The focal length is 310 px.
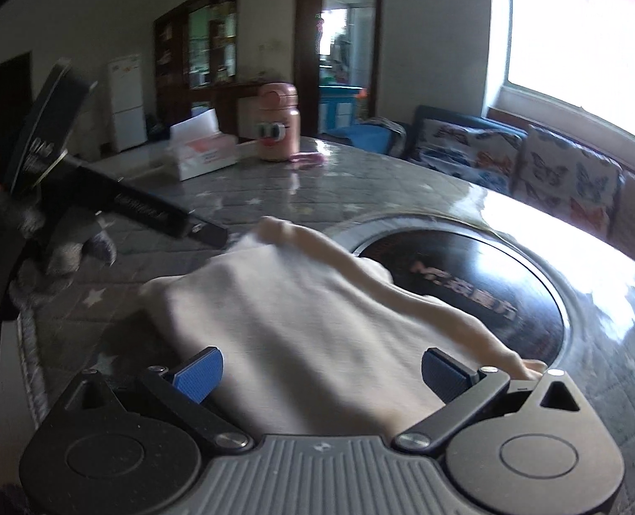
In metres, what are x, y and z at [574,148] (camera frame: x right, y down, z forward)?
(1.325, -0.594, 1.119)

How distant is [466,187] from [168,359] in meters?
0.529

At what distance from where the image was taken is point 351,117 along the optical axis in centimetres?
347.4

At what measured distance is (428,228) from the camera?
1.187 feet

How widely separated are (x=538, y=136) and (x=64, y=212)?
185.0cm

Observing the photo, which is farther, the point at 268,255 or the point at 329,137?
the point at 329,137

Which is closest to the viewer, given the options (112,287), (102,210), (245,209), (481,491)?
(481,491)

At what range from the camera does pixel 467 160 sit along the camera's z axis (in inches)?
58.08

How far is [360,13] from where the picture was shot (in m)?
3.149

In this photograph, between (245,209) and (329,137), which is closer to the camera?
(245,209)

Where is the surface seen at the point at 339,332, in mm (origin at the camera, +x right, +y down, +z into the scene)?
(13, 46, 185)

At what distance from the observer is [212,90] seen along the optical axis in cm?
233.9

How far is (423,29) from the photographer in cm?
153.6

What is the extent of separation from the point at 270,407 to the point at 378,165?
20.01 inches

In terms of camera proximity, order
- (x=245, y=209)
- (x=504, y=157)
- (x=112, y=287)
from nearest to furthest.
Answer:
(x=112, y=287) < (x=245, y=209) < (x=504, y=157)

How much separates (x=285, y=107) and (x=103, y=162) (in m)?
4.071

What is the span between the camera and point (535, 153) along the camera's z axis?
1.282 m

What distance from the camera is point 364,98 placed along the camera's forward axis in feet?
11.486

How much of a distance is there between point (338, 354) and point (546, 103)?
2.563 m

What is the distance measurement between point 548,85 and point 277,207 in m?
2.612

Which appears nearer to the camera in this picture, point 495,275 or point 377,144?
point 495,275

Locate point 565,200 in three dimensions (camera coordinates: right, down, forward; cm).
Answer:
(126.6, -31.9, 119.0)

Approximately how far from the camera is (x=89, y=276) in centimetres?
25.8
